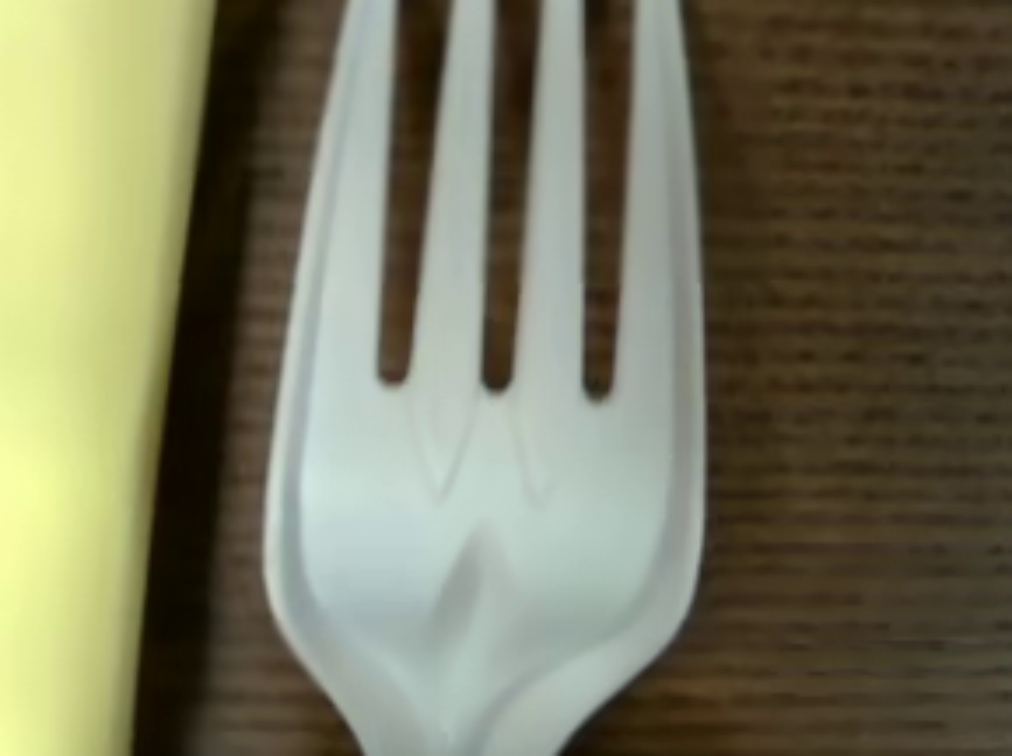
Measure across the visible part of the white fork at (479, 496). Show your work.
True span ≈ 3.0 cm
Edges: (272, 483), (702, 510)
Span in the image = sqrt((702 - 272)^2 + (510 - 483)^2) = 431 px
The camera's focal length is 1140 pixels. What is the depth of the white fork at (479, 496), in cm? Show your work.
Distance = focal length * true span / span in the image = 1140 * 3.0 / 431 = 7.9 cm
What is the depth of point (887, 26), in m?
0.080
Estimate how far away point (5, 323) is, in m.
0.073
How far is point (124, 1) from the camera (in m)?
0.069
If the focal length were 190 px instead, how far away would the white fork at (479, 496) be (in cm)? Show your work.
Distance = focal length * true span / span in the image = 190 * 3.0 / 431 = 1.3 cm
